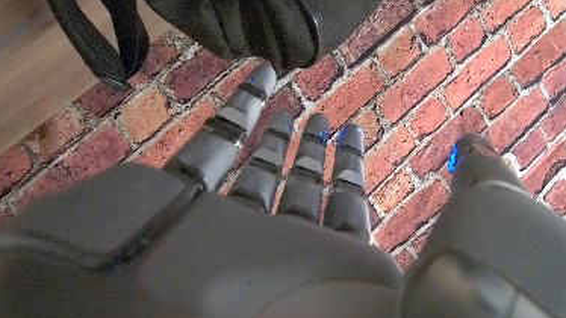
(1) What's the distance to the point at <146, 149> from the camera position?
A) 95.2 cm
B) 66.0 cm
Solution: B)
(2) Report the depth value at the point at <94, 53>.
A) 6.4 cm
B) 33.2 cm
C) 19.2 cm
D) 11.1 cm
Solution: B)
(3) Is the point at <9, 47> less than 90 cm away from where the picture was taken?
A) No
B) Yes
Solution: B)
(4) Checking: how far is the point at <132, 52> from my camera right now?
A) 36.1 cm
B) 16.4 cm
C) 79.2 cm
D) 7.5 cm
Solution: A)
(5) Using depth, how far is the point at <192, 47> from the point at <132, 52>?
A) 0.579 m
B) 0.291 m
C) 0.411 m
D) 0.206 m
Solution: B)
